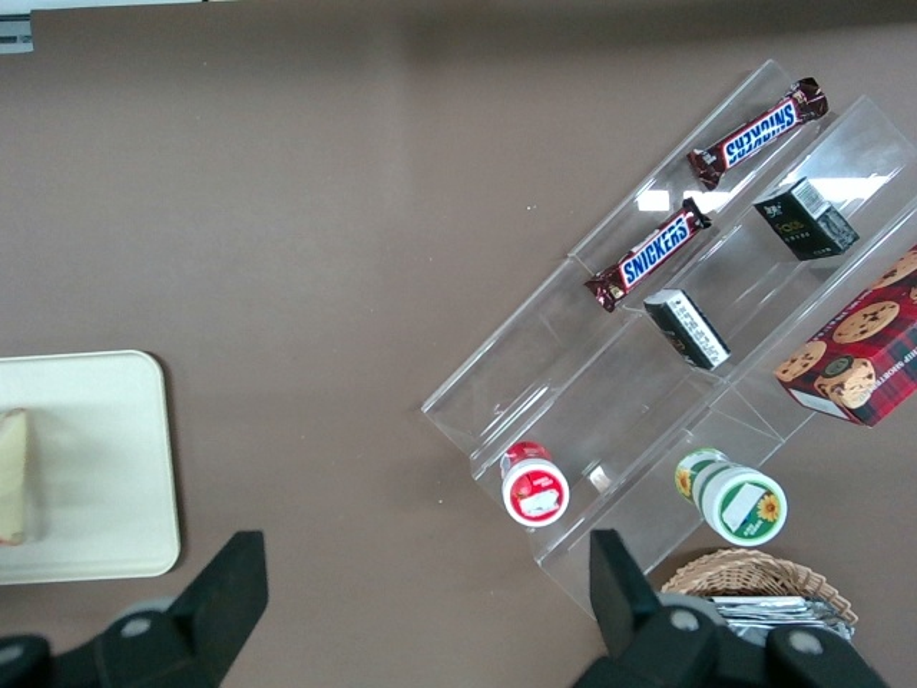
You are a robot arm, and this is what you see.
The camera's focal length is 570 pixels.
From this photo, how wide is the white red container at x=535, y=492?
Approximately 0.047 m
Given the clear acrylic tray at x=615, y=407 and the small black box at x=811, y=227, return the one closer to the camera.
The small black box
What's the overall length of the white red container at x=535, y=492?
Approximately 0.068 m
